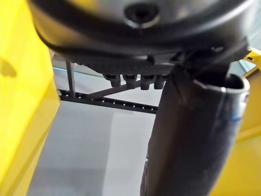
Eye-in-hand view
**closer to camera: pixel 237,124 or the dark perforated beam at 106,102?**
Pixel 237,124.

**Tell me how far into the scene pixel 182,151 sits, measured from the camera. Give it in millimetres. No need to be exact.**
Approximately 51 mm.

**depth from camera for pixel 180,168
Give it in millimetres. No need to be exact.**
Approximately 55 mm.

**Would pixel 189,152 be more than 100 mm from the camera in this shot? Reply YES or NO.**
NO.

